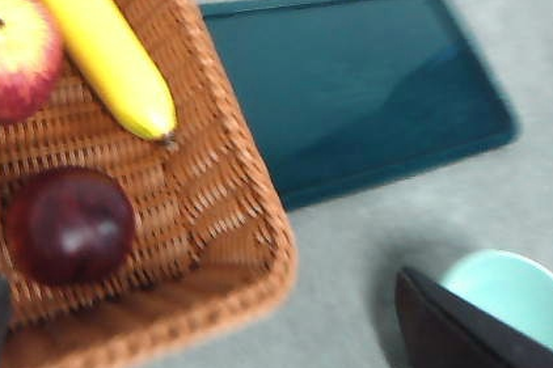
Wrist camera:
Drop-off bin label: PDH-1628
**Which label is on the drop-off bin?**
The drop-off bin is labelled PDH-1628.

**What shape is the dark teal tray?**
It looks like a rectangle with rounded corners.

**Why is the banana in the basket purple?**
It isn't purple; it's yellow.

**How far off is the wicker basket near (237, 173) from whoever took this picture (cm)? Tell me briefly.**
Estimated at 32.8cm.

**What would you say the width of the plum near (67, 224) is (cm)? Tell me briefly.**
6.0cm wide.

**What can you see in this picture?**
A brown woven basket holding a banana and round fruit sits on a grey surface beside a dark teal tray, with part of a pale mint dish at the lower right.

